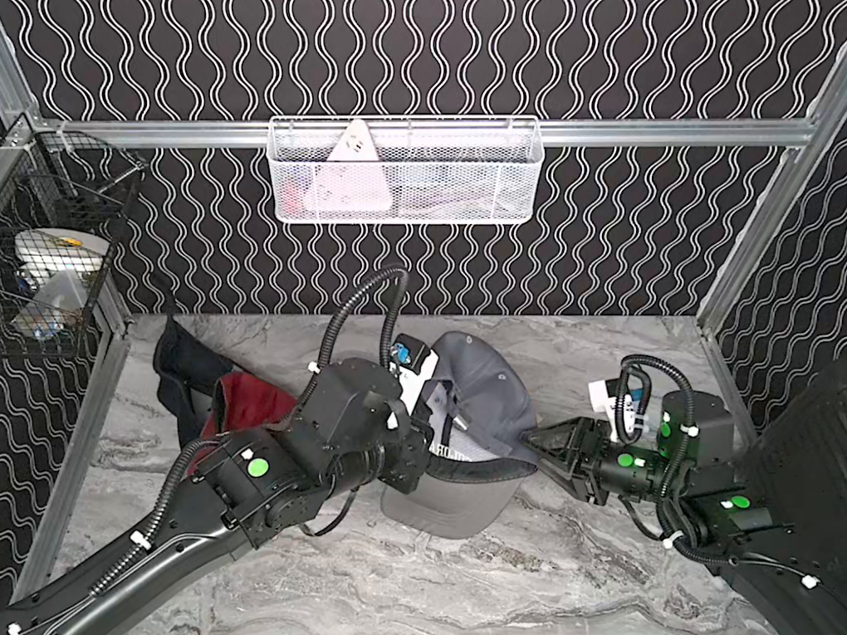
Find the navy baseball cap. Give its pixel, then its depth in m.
(188, 368), 1.073 m
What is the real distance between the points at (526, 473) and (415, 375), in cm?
23.1
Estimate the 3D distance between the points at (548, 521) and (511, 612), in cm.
15.6
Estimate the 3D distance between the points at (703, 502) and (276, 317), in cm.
87.8
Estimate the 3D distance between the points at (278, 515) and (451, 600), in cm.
50.2
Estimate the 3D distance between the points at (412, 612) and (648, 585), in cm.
34.7
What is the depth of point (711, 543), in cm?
57.6
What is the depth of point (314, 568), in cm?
91.3
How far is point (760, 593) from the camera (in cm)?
53.1
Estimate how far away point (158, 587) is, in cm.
43.5
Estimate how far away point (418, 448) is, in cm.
59.5
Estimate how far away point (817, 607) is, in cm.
49.8
